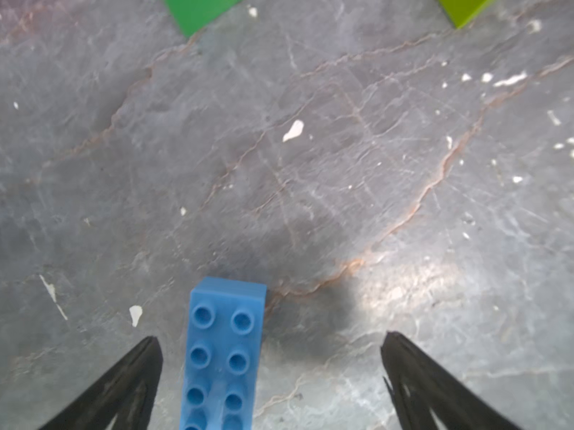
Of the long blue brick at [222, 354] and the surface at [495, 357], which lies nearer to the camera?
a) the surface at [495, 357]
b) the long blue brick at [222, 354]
b
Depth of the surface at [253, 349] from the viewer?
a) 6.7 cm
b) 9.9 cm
b
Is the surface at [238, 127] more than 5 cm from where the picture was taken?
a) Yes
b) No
a
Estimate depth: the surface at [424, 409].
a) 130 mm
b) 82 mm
b
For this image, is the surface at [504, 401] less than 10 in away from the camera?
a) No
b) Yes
b
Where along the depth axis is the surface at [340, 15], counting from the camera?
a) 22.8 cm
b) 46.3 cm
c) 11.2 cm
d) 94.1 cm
c
